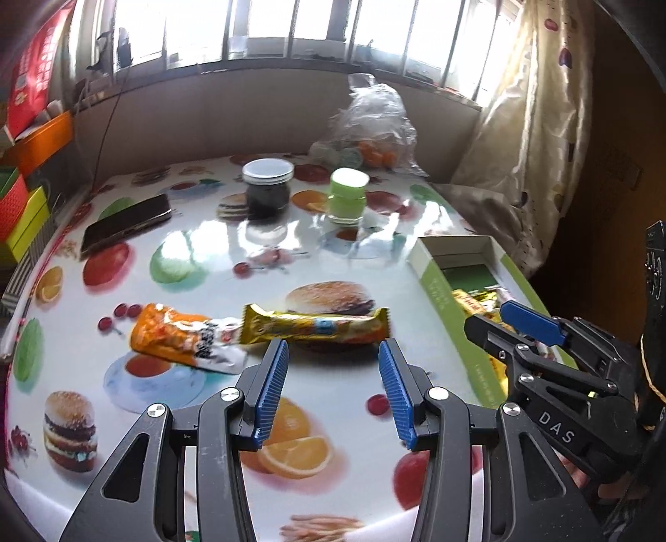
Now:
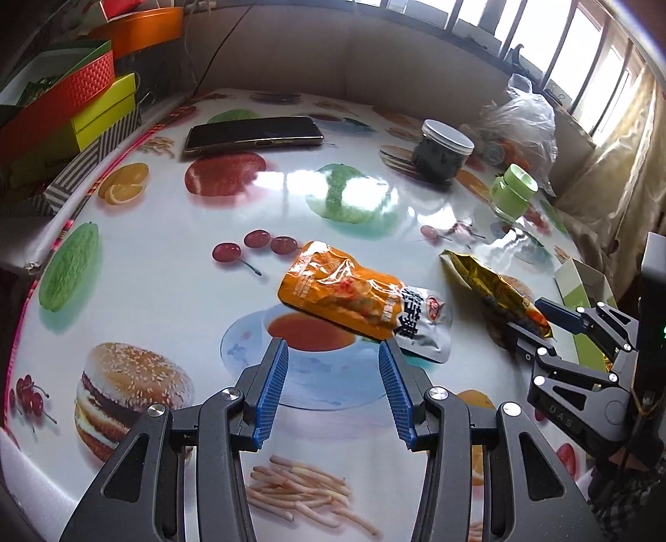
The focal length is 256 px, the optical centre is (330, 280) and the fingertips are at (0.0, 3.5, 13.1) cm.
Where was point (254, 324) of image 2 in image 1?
[118, 366]
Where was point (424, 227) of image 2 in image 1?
[237, 265]
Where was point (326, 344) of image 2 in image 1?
[153, 372]
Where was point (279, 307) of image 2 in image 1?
[131, 352]
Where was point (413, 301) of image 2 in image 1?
[209, 331]
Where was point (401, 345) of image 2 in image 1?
[200, 366]
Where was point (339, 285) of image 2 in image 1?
[158, 331]
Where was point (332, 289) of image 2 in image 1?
[155, 335]
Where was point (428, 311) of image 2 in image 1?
[220, 336]
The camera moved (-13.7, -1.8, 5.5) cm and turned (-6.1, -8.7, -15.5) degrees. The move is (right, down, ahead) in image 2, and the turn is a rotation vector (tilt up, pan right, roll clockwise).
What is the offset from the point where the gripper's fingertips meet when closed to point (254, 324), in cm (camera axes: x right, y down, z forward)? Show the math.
In image 1: (118, 366)
Lens distortion: too large to triangulate
Depth by eye ≈ 14.6 cm
Right of the camera ≈ -4.6 cm
Down from the camera ≈ 2.7 cm
From the fingertips = (right, down, depth) − fingertips = (-4.6, 2.7, 14.6) − (0.0, 3.5, 13.1) = (-4.6, -0.8, 1.5) cm
Between the fingers? no
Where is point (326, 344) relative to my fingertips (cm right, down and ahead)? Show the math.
In image 1: (153, 372)
Lens distortion: too large to triangulate
Depth by eye ≈ 14.8 cm
Right of the camera = (x − centre x) × depth / focal length = (326 − 330) × 14.8 / 256 = -0.2 cm
Down from the camera = (y − centre y) × depth / focal length = (344 − 280) × 14.8 / 256 = 3.7 cm
From the fingertips = (right, down, depth) − fingertips = (-0.2, 3.7, 14.8) − (0.0, 3.5, 13.1) = (-0.2, 0.2, 1.7) cm
Between the fingers? no
